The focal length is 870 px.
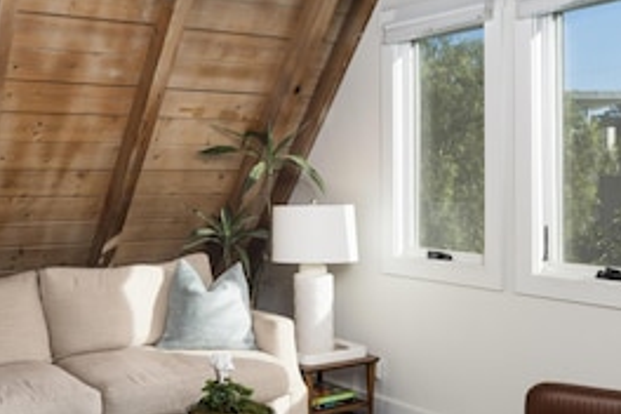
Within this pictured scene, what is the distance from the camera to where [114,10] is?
11.8ft

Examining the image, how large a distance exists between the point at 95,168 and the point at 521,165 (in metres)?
1.94

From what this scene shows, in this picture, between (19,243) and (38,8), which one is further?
(19,243)

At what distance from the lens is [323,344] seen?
165 inches

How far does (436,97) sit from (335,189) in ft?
2.49

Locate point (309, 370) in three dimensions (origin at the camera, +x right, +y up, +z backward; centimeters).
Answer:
(-2, -76, -411)

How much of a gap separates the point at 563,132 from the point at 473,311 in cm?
86

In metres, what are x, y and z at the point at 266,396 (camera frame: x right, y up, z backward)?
(-0.20, -0.81, -3.75)

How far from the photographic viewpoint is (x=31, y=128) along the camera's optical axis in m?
3.77

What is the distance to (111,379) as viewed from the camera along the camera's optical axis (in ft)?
11.3

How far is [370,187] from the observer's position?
4414 millimetres

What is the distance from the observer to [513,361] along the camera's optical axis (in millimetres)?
3807

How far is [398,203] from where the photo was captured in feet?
14.2

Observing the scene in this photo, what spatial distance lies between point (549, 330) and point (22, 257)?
8.24ft

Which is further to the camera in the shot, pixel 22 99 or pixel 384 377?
pixel 384 377

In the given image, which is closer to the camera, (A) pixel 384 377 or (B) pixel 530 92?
(B) pixel 530 92

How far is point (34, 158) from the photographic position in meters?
3.89

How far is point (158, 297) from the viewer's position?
4156mm

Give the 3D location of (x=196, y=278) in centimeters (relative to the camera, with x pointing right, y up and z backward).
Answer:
(-55, -34, -409)

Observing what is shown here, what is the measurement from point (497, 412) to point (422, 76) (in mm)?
1572

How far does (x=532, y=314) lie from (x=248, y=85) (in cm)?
169
